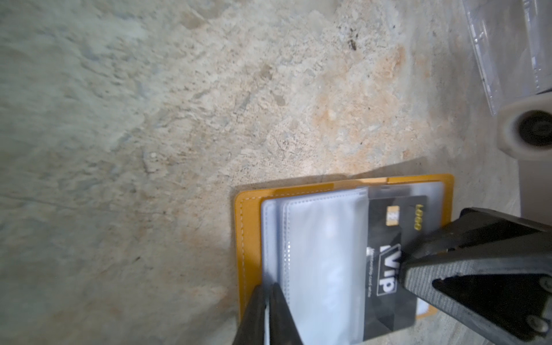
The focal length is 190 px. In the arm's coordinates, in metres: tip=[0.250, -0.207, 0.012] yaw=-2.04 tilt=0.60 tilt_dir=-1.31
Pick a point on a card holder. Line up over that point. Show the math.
Card holder: pixel (251, 233)
Spot straight below the gripper: (266, 288)
Offset right in the image ≈ -0.009 m
Offset up in the image ≈ 0.028 m
Image right, in the arm's axes = (cos(yaw), sin(yaw)) = (cos(-2.04), sin(-2.04)) = (-0.452, -0.892)
Image up, in the arm's axes = (-sin(yaw), cos(yaw)) = (0.892, -0.452)
Move = offset right · image right + offset up · image up = -0.009 · (-0.452, -0.892) + 0.028 · (0.892, -0.452) = (0.029, -0.005) m
Target = tip + move = (0.250, -0.207) + (0.029, -0.005) = (0.279, -0.212) m
Length of the move = √(0.029² + (-0.005)²) = 0.029 m
Lined up to begin with (within 0.02 m)? 0.029 ≥ 0.02, so no
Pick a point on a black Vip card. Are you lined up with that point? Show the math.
Black Vip card: pixel (385, 227)
Spot straight below the gripper: (266, 288)
Offset right in the image ≈ 0.075 m
Offset up in the image ≈ 0.021 m
Image right, in the arm's axes = (cos(yaw), sin(yaw)) = (cos(-2.04), sin(-2.04)) = (-0.452, -0.892)
Image up, in the arm's axes = (-sin(yaw), cos(yaw)) = (0.892, -0.452)
Move = offset right · image right + offset up · image up = 0.075 · (-0.452, -0.892) + 0.021 · (0.892, -0.452) = (-0.015, -0.076) m
Target = tip + move = (0.250, -0.207) + (-0.015, -0.076) = (0.235, -0.283) m
Length of the move = √((-0.015)² + (-0.076)²) = 0.077 m
Lined up (within 0.02 m)? 0.077 ≥ 0.02, so no
